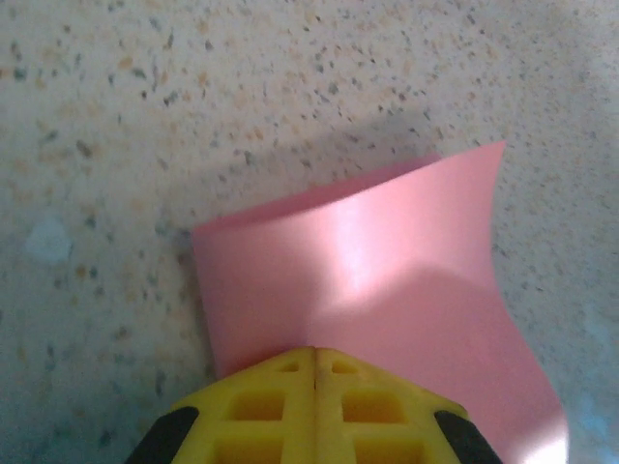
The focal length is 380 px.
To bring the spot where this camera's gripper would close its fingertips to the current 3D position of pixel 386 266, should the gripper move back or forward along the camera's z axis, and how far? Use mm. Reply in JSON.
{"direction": "forward", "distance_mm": 35}

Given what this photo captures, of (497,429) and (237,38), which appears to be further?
(497,429)

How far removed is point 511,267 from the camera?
6.16 inches

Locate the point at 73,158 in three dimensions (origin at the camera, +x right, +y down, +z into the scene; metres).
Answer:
(-0.048, -0.015, 0.076)

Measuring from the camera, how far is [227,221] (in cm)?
9.2

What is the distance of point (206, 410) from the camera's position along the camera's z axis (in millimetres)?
64

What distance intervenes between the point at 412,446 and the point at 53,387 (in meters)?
0.067

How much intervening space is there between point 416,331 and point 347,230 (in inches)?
1.90

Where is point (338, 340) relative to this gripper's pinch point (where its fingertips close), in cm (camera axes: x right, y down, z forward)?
(0.8, -0.1, 2.2)

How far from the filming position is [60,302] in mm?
73

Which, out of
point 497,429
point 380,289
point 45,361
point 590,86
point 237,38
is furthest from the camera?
point 590,86

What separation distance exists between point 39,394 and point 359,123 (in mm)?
104

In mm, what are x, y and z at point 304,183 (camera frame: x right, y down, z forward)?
(-1, -13, 105)

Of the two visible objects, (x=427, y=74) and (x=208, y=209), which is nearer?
(x=208, y=209)

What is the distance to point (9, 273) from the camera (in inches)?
2.72

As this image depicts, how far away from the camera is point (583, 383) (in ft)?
0.604

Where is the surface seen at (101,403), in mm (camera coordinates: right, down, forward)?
(-42, 35, 76)

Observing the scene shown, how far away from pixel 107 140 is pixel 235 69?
3.7cm

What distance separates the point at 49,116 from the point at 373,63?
0.093 m

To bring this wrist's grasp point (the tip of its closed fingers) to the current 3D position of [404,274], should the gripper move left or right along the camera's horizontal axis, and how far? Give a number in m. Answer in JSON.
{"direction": "right", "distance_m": 0.032}

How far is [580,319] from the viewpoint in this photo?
0.612 ft

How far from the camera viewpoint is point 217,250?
90 mm

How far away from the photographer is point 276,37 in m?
0.103

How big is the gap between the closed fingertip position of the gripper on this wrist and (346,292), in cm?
3.1

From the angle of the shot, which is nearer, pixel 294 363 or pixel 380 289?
pixel 294 363

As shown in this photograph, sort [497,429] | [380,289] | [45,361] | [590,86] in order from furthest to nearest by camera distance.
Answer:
[590,86] > [497,429] > [380,289] > [45,361]
